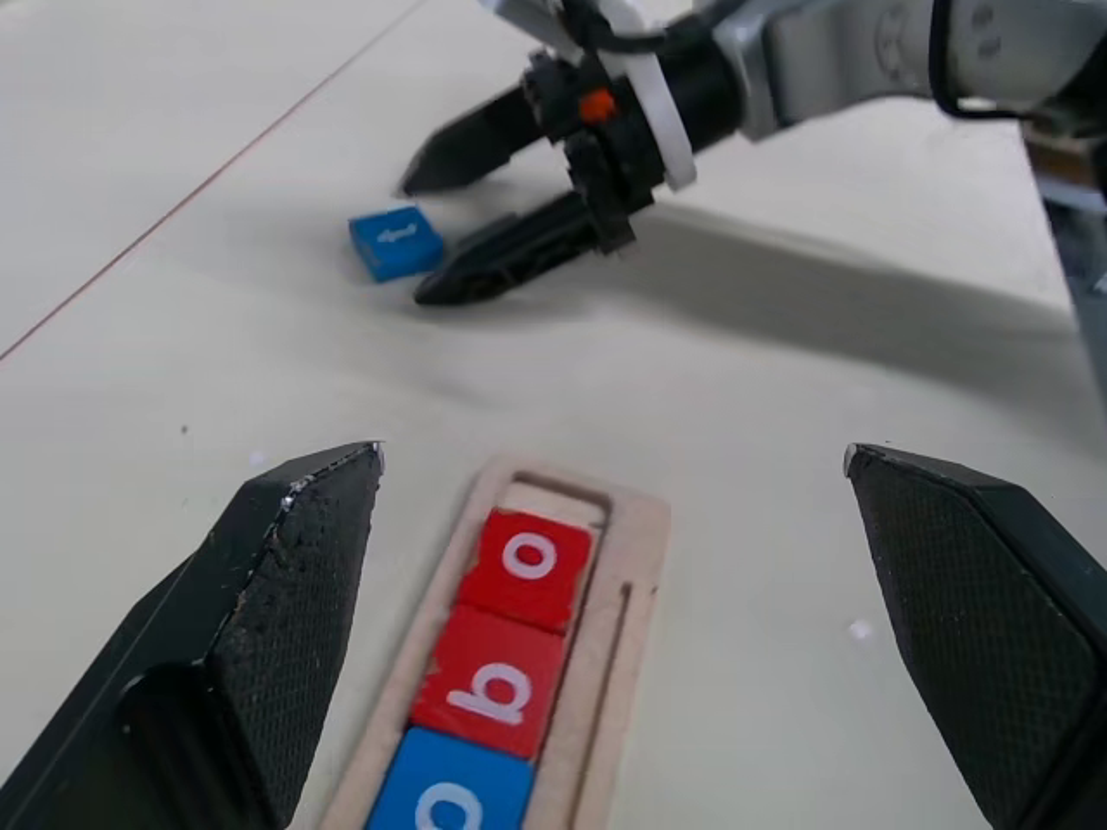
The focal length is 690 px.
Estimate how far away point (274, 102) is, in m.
0.30
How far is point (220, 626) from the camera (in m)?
0.06
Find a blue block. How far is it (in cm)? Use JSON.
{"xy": [398, 242], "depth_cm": 26.5}
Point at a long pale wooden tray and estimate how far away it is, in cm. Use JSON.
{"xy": [625, 519], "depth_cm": 20.0}
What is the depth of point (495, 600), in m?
0.18
